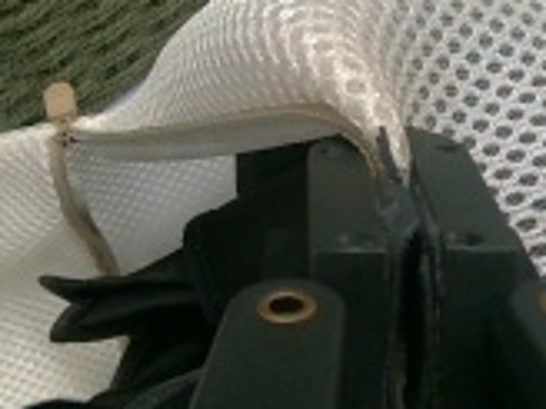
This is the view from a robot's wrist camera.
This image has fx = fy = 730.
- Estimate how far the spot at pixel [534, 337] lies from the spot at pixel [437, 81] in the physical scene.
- Best guess: 8.1 cm.
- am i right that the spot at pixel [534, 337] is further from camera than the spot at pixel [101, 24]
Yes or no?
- No
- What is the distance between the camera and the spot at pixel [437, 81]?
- Maybe 13.8 cm.
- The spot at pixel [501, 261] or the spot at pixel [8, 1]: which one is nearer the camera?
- The spot at pixel [501, 261], I think.
